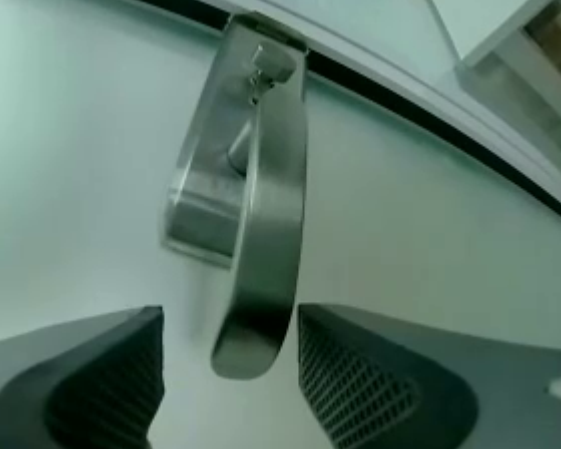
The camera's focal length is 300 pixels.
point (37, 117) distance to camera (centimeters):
12
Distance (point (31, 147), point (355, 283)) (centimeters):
20
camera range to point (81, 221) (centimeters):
13
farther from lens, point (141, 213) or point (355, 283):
point (355, 283)
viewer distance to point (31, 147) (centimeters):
12
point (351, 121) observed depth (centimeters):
24
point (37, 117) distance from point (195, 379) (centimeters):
16
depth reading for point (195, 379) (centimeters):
13
